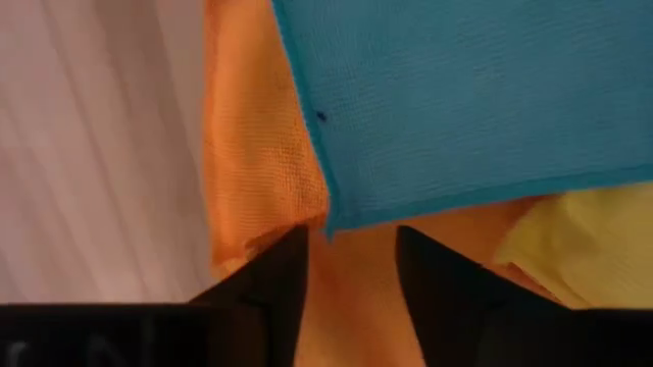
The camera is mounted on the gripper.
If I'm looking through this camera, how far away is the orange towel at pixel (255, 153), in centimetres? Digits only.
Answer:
12
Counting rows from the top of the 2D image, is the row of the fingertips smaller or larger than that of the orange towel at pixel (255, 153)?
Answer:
larger
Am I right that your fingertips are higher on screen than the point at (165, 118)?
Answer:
no
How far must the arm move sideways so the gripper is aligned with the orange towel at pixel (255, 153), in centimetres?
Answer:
left by 4
